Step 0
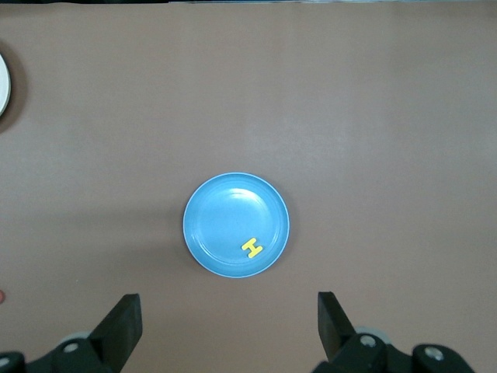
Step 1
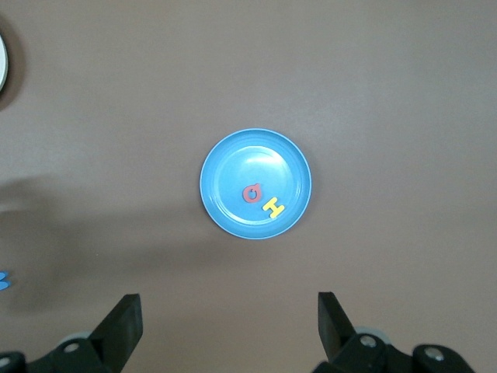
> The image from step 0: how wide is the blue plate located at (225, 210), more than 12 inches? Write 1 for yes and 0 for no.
0
